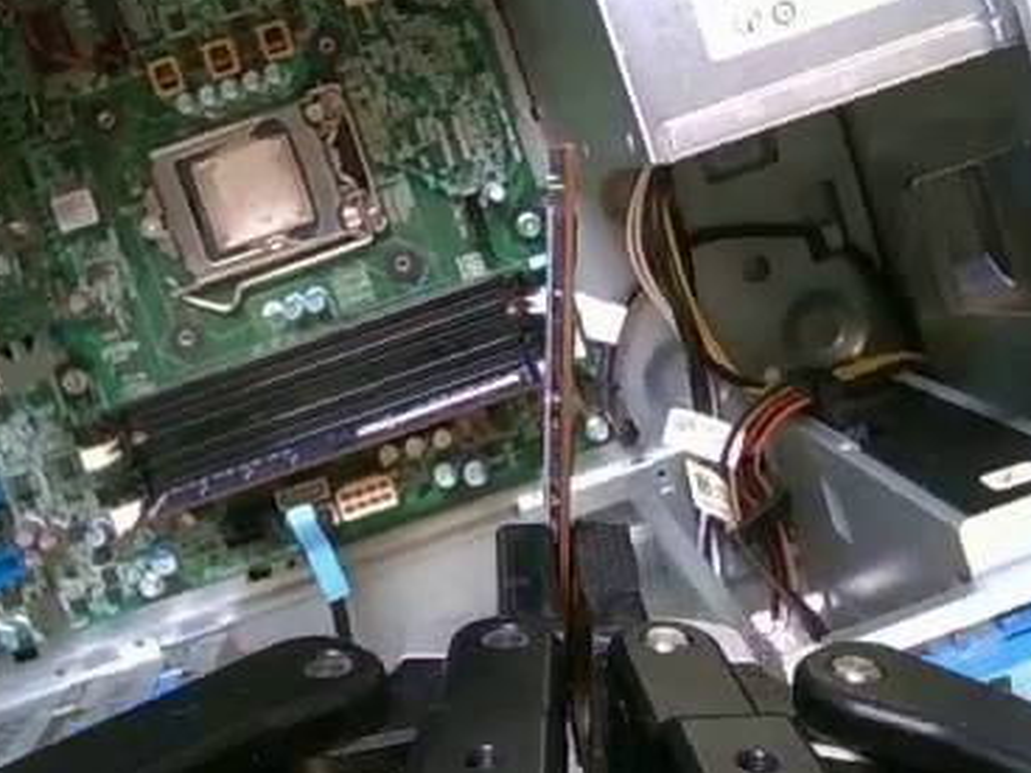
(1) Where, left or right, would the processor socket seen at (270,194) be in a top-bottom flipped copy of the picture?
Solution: Left
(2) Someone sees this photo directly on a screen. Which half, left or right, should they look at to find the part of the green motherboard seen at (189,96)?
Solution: Left
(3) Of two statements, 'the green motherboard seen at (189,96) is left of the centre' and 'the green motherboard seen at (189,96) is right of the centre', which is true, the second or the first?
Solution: The first
